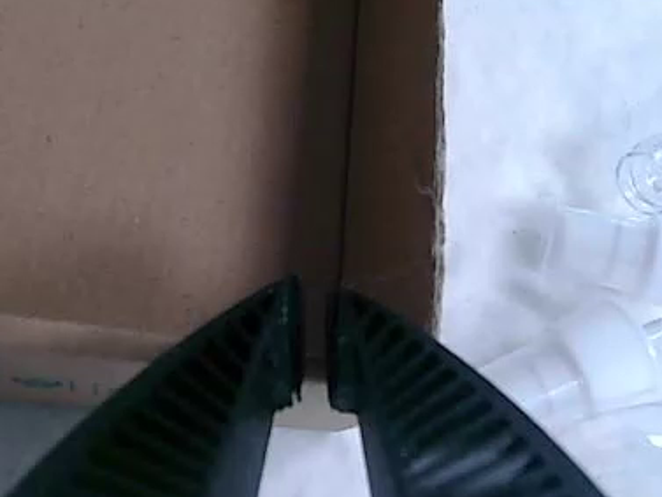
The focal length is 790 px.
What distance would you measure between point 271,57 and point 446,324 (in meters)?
0.088

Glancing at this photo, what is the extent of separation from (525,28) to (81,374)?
0.181 m

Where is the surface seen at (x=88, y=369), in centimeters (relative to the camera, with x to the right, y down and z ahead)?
(-4.3, 2.1, 14.5)

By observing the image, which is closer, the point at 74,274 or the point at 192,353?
the point at 192,353

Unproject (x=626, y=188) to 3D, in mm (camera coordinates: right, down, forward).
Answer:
(88, -18, 230)

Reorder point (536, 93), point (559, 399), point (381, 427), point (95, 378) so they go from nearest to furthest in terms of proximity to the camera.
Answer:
point (381, 427) → point (95, 378) → point (559, 399) → point (536, 93)

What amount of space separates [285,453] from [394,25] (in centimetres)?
10.9

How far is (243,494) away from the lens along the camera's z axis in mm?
112

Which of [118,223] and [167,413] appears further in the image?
[118,223]

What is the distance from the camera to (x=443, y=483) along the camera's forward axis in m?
0.092

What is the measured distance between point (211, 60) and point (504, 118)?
90mm

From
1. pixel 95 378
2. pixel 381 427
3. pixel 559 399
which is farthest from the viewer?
pixel 559 399

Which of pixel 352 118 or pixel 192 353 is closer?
pixel 192 353

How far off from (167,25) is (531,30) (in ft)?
0.388

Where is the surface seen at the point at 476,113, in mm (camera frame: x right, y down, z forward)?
(44, -41, 238)

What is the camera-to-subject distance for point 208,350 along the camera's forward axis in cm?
12.0

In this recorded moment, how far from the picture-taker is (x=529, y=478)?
0.091 m

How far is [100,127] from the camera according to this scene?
0.200m

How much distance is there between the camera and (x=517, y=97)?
0.798ft

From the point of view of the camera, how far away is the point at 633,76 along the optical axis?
258mm

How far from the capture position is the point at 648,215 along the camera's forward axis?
0.225 metres

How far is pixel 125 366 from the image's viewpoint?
5.53 inches

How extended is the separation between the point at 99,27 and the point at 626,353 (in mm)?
157
